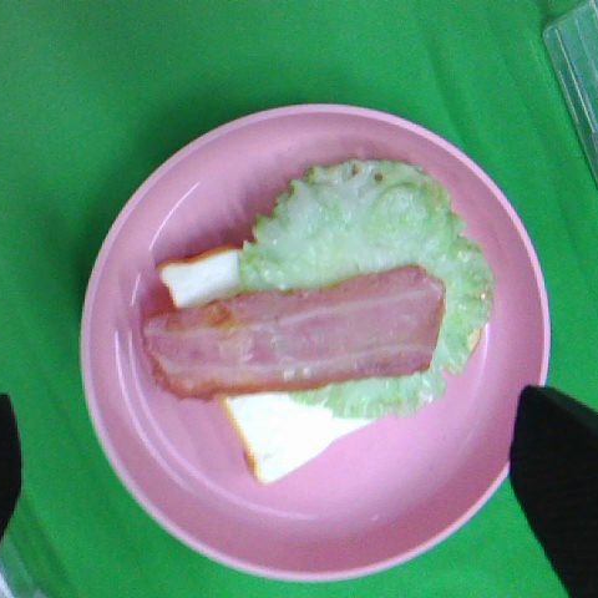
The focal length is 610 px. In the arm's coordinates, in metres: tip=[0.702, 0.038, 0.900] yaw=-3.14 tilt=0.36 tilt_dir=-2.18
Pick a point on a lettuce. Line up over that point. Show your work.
Lettuce: at (358, 217)
Where the gripper would land: (188, 324)
Error right in the image ≈ 0.072 m
Error up in the image ≈ 0.046 m
Image right, in the arm's axes = (cos(yaw), sin(yaw)) = (cos(-3.14), sin(-3.14)) = (-1.000, -0.002)
Image up, in the arm's axes = (-sin(yaw), cos(yaw)) = (0.002, -1.000)
Move = error right · image right + error up · image up = 0.072 · (-1.000, -0.002) + 0.046 · (0.002, -1.000) = (-0.072, -0.046) m
Target = tip + move = (0.702, 0.038) + (-0.072, -0.046) = (0.630, -0.008) m
Length of the move = √((-0.072)² + (-0.046)²) = 0.085 m
Lined up before moving (within 0.02 m)? 0.085 ≥ 0.02, so no
